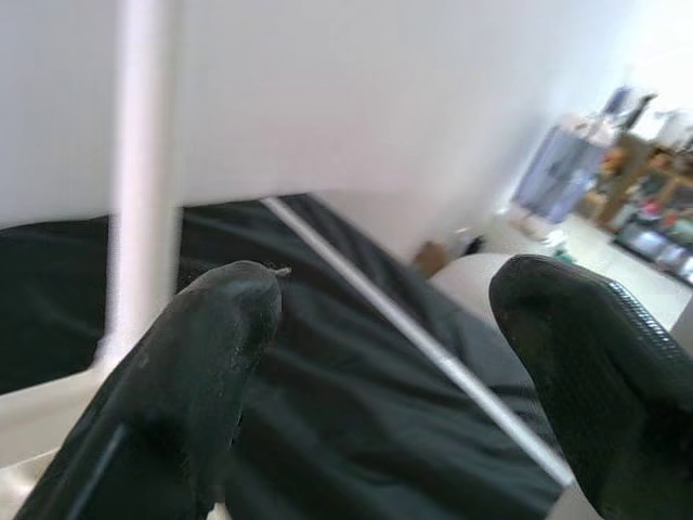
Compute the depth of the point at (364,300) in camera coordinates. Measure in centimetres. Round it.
Roughly 56 cm
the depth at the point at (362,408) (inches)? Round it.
Roughly 16 in
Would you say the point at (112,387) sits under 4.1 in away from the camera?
Yes
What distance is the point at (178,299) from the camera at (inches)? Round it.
Roughly 3 in
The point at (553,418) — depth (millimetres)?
Roughly 76 mm
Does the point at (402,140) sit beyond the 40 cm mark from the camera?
Yes
